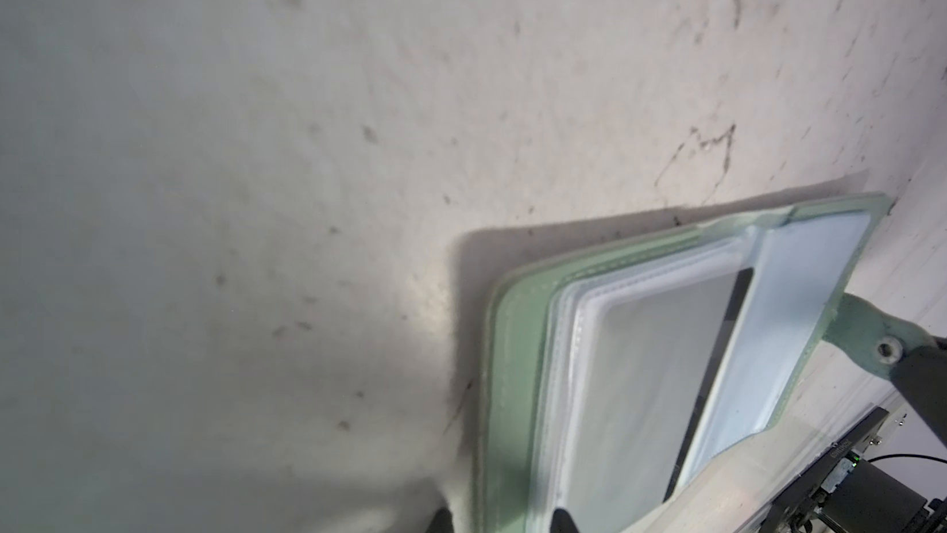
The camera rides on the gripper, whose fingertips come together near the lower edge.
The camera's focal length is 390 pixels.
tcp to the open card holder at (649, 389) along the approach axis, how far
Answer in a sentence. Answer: Ignoring sideways offset, the open card holder at (649, 389) is ahead of the fingertips along the gripper's axis by 2.6 cm.
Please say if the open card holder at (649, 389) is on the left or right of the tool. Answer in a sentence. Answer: The open card holder at (649, 389) lies to the gripper's right.
